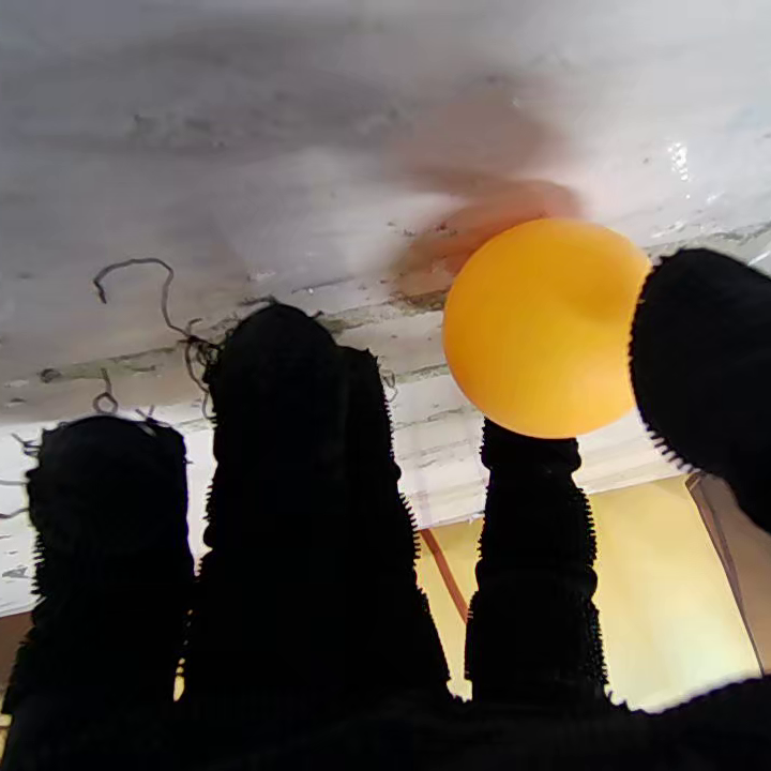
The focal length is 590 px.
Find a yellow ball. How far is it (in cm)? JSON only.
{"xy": [547, 282], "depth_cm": 9.4}
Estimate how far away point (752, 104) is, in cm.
9.6
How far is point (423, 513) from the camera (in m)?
0.413
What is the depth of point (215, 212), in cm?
8.5
